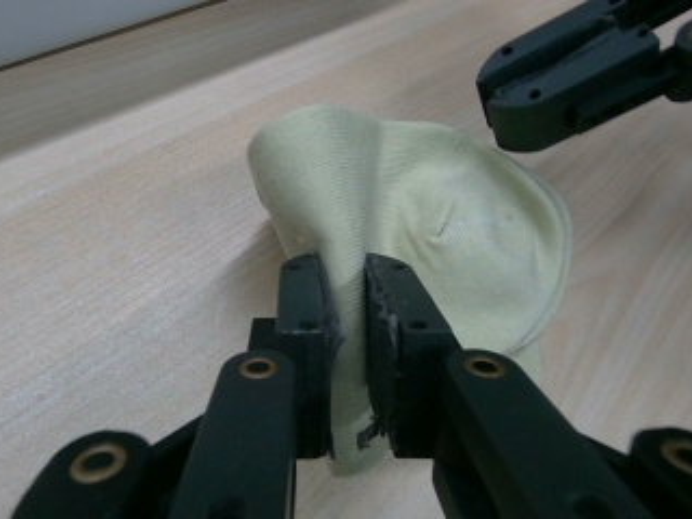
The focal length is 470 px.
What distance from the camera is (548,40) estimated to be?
0.431 ft

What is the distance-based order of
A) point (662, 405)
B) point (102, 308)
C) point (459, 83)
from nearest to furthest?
1. point (102, 308)
2. point (662, 405)
3. point (459, 83)

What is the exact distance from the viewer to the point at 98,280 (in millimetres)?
122

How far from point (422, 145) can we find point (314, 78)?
2.66 inches

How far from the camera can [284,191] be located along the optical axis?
9.2 cm

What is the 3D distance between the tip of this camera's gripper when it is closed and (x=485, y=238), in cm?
4.4

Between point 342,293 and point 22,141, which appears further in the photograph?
point 22,141

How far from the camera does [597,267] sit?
0.185 metres

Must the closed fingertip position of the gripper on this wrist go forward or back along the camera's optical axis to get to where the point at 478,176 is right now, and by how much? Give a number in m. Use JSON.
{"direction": "forward", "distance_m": 0.035}

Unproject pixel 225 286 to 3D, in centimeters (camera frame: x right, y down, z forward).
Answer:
(-3.5, 0.8, 13.3)

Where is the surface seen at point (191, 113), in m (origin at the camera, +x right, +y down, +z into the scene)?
(-0.053, -0.050, 0.156)

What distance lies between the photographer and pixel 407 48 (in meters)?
0.208

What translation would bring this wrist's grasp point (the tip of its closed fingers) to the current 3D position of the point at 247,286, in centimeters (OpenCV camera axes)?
(-2.8, 0.0, 2.2)

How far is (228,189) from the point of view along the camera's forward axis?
5.81 inches

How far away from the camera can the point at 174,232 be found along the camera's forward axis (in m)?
0.135

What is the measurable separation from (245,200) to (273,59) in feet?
0.219

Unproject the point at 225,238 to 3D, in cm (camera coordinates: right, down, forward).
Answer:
(-3.7, -0.6, 14.0)

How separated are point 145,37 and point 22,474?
0.145 metres

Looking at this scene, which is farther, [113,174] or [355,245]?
[113,174]

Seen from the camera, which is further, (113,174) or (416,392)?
(113,174)

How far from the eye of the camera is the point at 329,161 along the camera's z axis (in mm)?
92

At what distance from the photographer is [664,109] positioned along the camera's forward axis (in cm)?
25.0

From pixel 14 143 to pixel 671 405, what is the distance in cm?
22.6

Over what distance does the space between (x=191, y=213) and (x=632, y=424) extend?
0.155 m

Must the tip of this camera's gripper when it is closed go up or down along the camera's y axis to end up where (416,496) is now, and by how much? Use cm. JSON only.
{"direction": "down", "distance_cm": 5.4}

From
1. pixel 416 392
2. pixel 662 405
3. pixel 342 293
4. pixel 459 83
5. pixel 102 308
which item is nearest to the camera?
pixel 416 392

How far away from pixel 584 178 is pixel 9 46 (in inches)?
8.51
